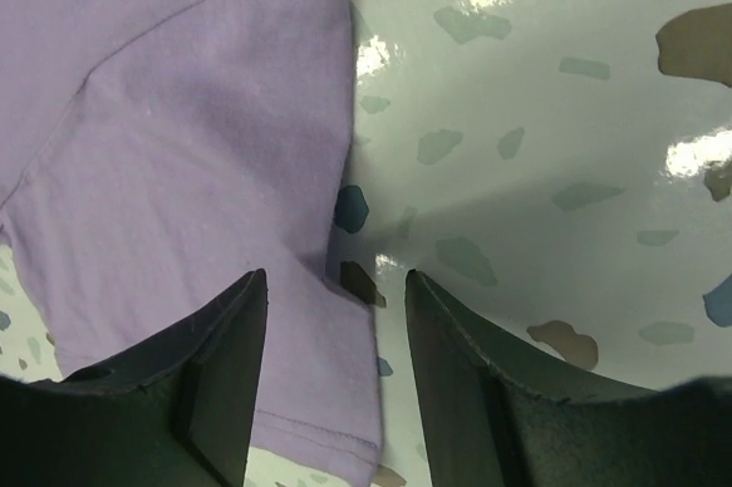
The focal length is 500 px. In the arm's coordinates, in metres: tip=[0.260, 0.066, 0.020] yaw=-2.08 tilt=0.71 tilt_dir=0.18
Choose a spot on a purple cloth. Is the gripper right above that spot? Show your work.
Purple cloth: pixel (142, 80)
Spot straight below the gripper: (354, 267)
Gap right in the picture ≈ -0.082 m
Gap up in the picture ≈ 0.055 m
Picture right, in the arm's axes = (cos(yaw), sin(yaw)) = (cos(-2.08), sin(-2.08)) = (-0.487, -0.873)
Picture up, in the arm's axes = (-sin(yaw), cos(yaw)) = (0.873, -0.487)
Move = gap right · picture right + gap up · picture up = -0.082 · (-0.487, -0.873) + 0.055 · (0.873, -0.487) = (0.088, 0.045) m
Target = tip + move = (0.260, 0.066) + (0.088, 0.045) = (0.348, 0.111) m
Length of the move = √(0.088² + 0.045²) = 0.099 m
Lined up (within 0.02 m)? 0.099 ≥ 0.02, so no
